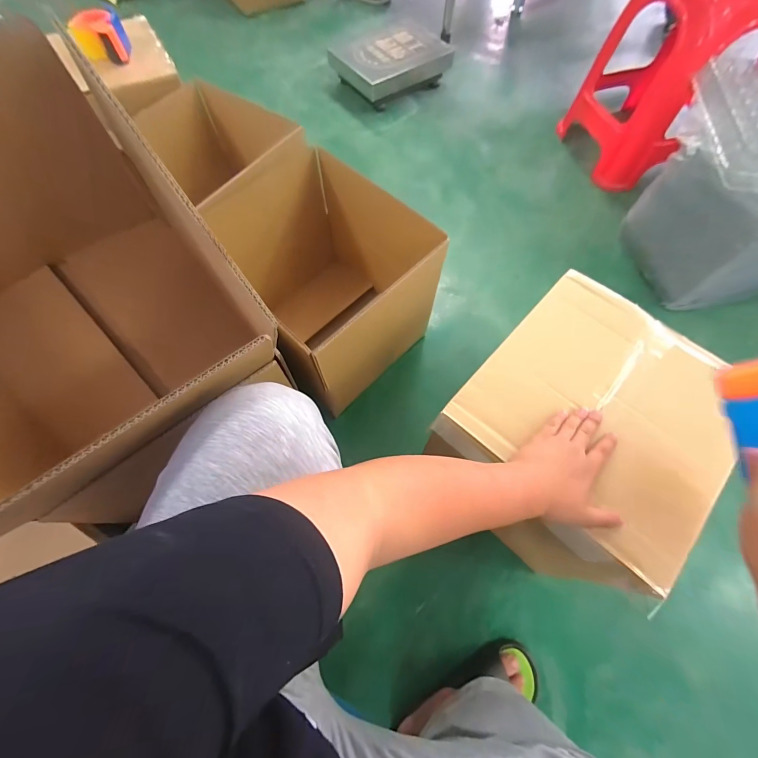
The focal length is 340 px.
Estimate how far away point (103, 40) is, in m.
0.746
